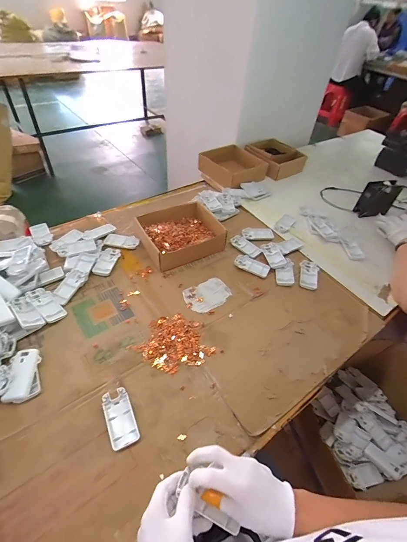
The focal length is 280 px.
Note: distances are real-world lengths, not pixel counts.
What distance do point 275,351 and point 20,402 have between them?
0.496 metres

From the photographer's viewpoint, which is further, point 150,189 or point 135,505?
point 150,189

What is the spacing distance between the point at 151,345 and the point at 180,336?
64 millimetres

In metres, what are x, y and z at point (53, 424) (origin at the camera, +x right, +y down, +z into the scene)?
(-0.259, 0.264, 0.475)

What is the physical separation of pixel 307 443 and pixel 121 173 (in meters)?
2.283

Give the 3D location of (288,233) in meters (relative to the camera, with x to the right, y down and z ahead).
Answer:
(0.262, -0.115, 0.848)

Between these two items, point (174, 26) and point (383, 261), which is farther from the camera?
point (174, 26)

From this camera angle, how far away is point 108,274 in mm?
692

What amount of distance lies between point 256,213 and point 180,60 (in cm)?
85.3

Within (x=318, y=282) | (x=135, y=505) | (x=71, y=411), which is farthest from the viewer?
(x=318, y=282)

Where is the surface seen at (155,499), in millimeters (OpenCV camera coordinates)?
(-63, 303, 365)

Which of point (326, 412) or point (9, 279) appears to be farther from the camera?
point (326, 412)

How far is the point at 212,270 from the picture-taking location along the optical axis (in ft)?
2.406

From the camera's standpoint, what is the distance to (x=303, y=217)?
890 mm

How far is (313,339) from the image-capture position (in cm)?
62.6

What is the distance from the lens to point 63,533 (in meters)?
0.388

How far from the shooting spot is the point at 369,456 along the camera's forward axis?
68.2 cm

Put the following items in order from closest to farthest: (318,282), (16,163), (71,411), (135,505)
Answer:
(135,505)
(71,411)
(318,282)
(16,163)

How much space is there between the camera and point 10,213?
115.7 centimetres

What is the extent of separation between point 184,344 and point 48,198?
2.248 m

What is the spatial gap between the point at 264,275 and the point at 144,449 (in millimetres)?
465

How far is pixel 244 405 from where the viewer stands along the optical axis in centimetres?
51.6

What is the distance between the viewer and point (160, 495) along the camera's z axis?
0.370 metres
